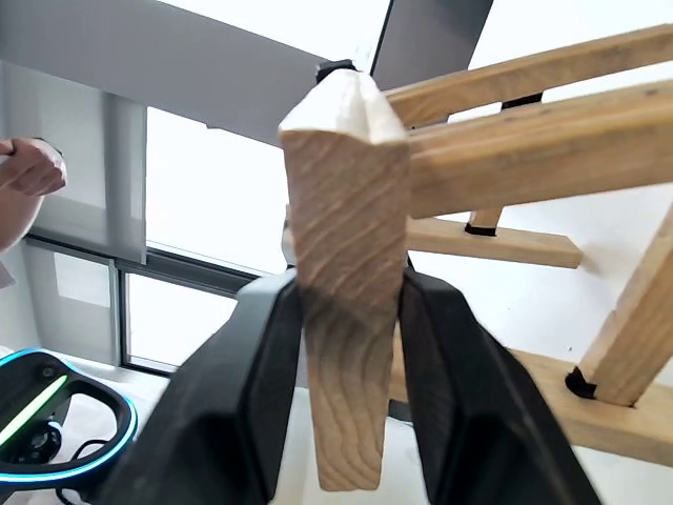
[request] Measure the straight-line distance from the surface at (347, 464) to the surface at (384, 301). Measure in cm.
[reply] 7.5
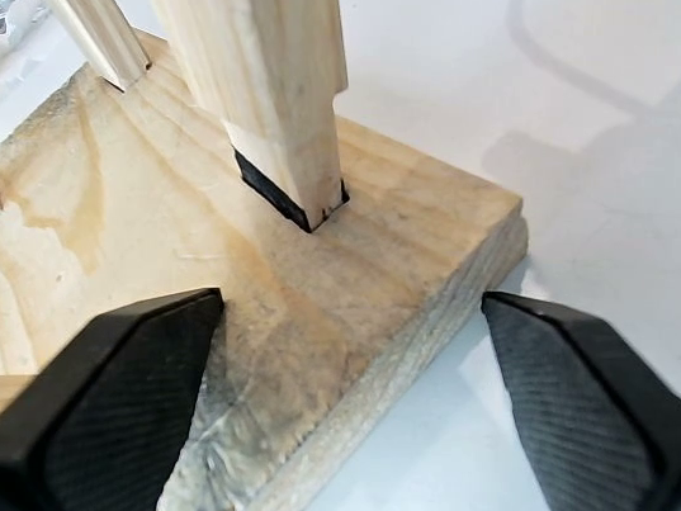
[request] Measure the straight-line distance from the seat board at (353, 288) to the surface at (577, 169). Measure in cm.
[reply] 8.8
